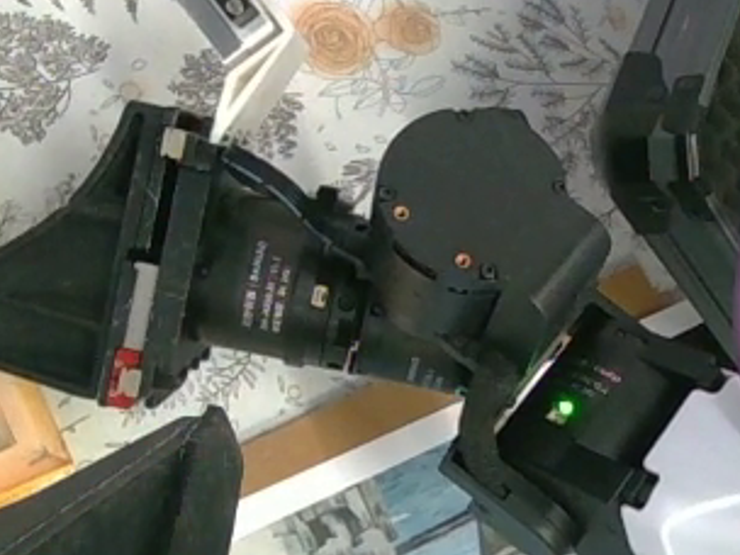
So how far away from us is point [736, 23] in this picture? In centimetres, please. 36.4 centimetres
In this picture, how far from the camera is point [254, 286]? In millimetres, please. 364 millimetres
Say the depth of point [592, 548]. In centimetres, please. 35.0 centimetres
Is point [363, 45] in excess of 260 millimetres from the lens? yes
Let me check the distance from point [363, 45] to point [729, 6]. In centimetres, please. 20.4 centimetres
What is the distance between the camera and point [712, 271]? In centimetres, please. 40.2 centimetres
